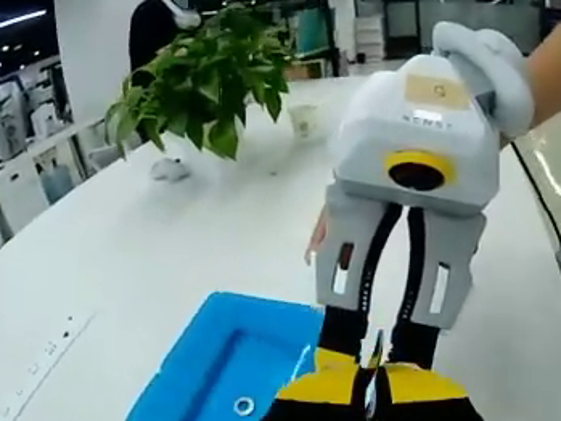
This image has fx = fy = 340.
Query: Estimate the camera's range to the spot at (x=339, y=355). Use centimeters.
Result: 15.4 centimeters, roughly.
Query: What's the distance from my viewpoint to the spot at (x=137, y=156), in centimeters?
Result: I'd estimate 107.7 centimeters.
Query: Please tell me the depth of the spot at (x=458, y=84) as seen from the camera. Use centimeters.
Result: Looks like 11.1 centimeters.
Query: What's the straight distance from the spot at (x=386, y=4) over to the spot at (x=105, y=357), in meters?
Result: 6.357 meters
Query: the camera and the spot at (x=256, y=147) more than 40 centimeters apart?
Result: yes
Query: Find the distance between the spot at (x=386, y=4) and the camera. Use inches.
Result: Close to 196.9 inches.
